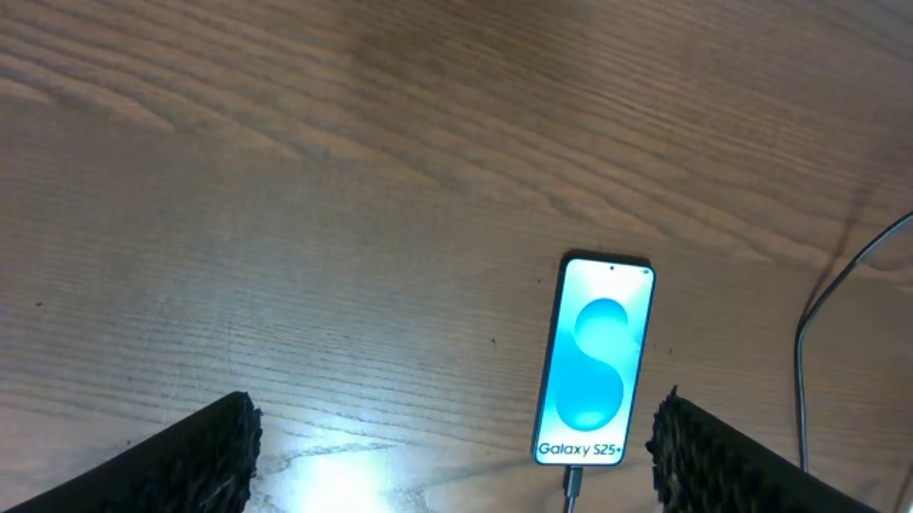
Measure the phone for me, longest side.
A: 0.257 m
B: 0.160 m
B: 0.160 m
